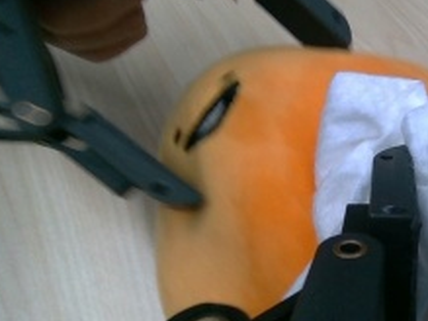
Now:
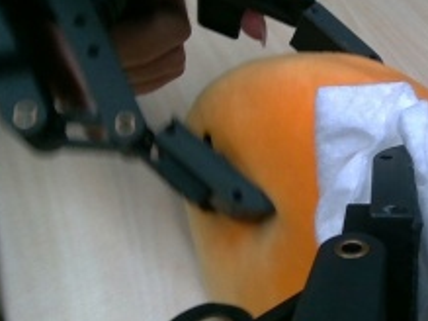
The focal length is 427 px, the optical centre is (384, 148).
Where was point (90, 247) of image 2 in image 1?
[78, 227]
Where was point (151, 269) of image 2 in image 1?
[143, 247]
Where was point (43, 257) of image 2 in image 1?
[28, 240]
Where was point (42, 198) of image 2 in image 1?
[23, 178]
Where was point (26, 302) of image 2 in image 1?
[12, 287]
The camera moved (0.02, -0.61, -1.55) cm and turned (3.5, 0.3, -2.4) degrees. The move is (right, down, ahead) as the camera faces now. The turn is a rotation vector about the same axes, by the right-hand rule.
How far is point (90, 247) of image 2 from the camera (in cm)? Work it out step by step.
Match in image 1: (78, 227)
Lens distortion: small
Corrected for the turn = (78, 227) rotated by (-3.5, -0.3, 2.4) degrees = (67, 241)
Disparity in x = 67 - 90 = -23 px
Pixels from centre = 67 - 384 = -317 px
Depth = (focal length × move right - pixels from centre × move ahead) / disparity = (427 × 0.02 - (-317) × (-1.55)) / (-23) = (8.54 - 491.35) / (-23) = -482.81 / (-23) = 21.0 cm
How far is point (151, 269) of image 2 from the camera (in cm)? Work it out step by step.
Match in image 1: (143, 247)
Lens distortion: small
Corrected for the turn = (143, 247) rotated by (-3.5, -0.3, 2.4) degrees = (132, 265)
Disparity in x = 132 - 151 = -19 px
Pixels from centre = 132 - 384 = -252 px
Depth = (focal length × move right - pixels from centre × move ahead) / disparity = (427 × 0.02 - (-252) × (-1.55)) / (-19) = (8.54 - 390.6) / (-19) = -382.06 / (-19) = 20.1 cm
